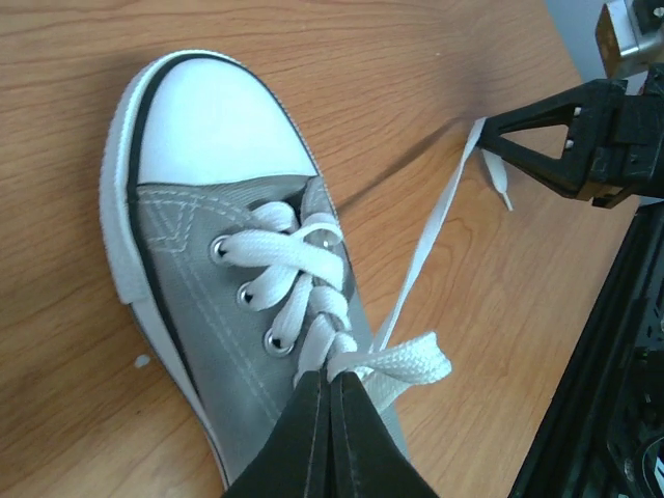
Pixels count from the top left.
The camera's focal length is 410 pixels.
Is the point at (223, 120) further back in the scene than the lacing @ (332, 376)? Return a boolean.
True
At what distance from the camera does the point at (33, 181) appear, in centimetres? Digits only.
13.7
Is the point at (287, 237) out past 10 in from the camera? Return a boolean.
False
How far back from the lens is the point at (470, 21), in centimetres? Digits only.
35.3
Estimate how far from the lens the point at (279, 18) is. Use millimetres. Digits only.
222
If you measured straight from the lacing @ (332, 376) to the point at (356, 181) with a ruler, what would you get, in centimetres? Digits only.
15.2
